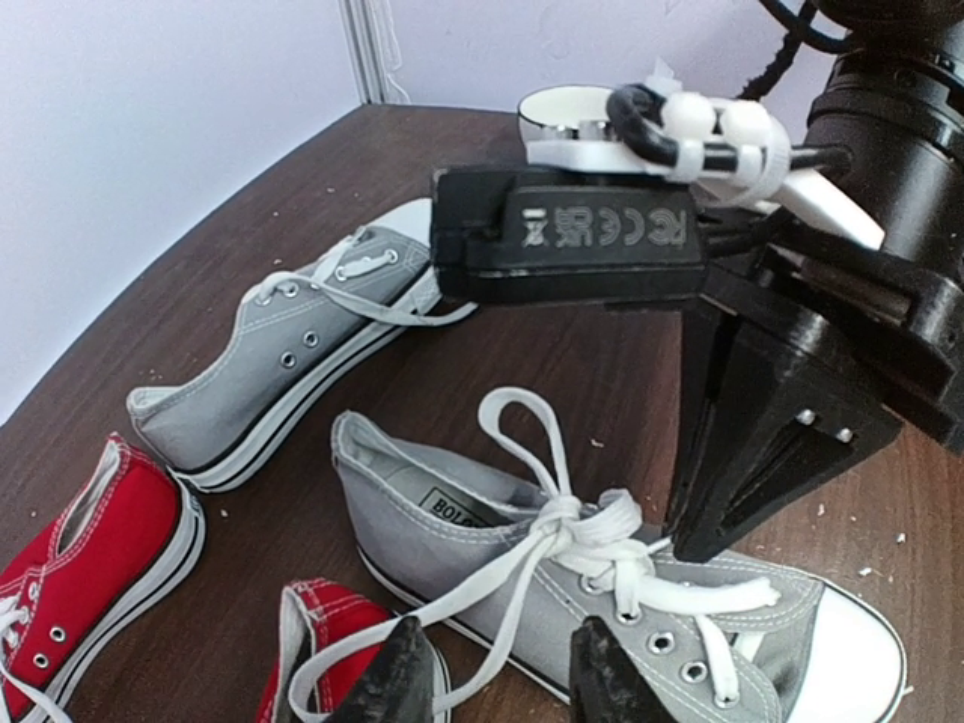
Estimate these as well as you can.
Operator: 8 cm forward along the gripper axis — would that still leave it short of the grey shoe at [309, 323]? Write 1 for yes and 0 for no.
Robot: 1
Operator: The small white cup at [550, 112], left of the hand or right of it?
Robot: right
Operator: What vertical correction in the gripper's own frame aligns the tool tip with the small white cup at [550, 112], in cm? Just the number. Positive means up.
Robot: 13.3
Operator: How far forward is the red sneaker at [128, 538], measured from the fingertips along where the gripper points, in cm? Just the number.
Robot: 7.6
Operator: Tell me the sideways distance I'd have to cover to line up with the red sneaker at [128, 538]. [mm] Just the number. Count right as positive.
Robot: -176
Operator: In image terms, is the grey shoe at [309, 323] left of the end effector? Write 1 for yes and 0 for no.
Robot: 1
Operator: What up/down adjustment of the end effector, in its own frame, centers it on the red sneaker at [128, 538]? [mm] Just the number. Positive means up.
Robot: -61
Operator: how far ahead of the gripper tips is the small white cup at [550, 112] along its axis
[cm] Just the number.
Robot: 40.5
